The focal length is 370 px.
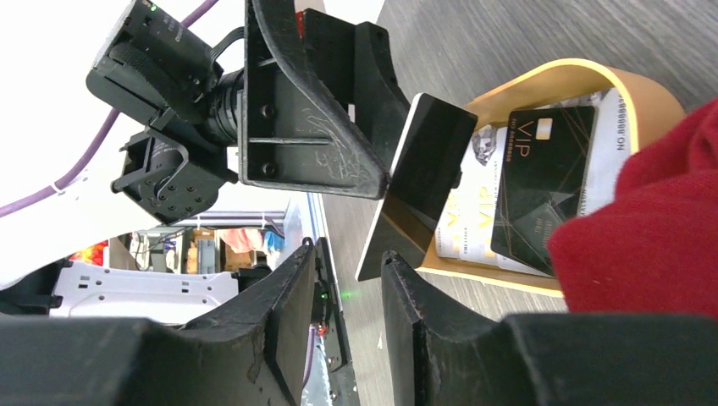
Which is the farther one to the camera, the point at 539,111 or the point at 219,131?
the point at 219,131

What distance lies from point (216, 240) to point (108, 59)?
383.2cm

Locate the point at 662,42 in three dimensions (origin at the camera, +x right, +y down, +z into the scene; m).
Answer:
(0.133, -0.071, 0.156)

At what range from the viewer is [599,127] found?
0.545 ft

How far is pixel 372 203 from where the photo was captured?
1.422 feet

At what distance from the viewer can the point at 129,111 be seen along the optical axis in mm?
252

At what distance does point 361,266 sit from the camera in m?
0.164

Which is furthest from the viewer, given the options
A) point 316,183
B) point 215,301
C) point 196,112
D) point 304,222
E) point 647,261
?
point 304,222

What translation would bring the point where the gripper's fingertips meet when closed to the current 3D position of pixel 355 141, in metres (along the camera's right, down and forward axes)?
(0.003, -0.046, 0.007)

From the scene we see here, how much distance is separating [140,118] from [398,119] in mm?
184

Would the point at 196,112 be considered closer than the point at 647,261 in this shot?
No

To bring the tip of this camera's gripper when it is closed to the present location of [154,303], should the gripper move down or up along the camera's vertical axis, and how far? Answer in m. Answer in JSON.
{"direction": "down", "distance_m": 0.095}

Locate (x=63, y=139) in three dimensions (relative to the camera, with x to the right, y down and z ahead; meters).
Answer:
(-0.460, -0.108, 0.571)

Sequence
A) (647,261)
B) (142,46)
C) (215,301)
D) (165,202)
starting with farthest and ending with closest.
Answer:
1. (215,301)
2. (165,202)
3. (142,46)
4. (647,261)

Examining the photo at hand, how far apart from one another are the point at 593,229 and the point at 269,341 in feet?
0.257

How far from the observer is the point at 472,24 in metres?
0.270

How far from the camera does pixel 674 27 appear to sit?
15.2 cm

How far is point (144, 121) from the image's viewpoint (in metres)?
0.261

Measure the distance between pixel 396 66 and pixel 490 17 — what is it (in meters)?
0.136

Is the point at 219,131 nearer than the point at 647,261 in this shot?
No

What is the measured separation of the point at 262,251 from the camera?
109.9 cm

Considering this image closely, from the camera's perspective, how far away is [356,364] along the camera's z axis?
1.553 ft

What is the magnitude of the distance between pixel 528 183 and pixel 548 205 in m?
0.018

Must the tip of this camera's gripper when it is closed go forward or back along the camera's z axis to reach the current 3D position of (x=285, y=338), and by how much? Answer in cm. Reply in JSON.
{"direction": "back", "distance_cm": 6.8}

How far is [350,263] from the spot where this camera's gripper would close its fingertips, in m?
0.353

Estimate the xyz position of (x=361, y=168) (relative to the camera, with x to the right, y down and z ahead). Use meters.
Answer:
(0.003, -0.016, 0.155)

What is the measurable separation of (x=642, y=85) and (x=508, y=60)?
0.113 m
